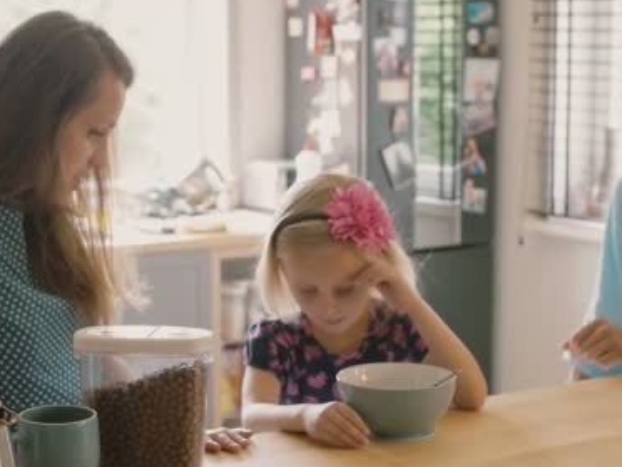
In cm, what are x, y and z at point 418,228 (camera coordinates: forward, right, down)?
(450, 36, -2)

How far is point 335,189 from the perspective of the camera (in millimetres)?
2177

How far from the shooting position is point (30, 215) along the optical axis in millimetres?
2108

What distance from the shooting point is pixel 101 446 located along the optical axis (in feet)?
5.38

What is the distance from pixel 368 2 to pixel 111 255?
2.17 meters

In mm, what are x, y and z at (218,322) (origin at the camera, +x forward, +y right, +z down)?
(3926, -272, 260)

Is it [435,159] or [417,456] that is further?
[435,159]

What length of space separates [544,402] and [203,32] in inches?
111

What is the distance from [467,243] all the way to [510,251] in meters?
0.15

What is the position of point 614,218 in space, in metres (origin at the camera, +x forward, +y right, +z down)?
(2.87, 0.66, -0.03)

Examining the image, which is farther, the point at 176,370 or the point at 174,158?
the point at 174,158

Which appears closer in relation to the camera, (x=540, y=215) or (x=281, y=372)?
(x=281, y=372)

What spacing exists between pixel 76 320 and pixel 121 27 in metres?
2.54

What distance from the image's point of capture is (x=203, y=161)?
4.41 metres

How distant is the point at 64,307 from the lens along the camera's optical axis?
6.89 feet

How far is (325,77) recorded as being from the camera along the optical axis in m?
4.39

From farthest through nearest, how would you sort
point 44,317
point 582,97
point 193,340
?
point 582,97
point 44,317
point 193,340

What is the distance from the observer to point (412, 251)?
173 inches

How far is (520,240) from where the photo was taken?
4.36 meters

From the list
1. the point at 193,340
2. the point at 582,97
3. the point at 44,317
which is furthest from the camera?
the point at 582,97

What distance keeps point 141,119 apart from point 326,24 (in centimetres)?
74

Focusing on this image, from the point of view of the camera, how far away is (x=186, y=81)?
463 centimetres

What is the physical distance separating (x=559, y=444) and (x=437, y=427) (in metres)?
0.19
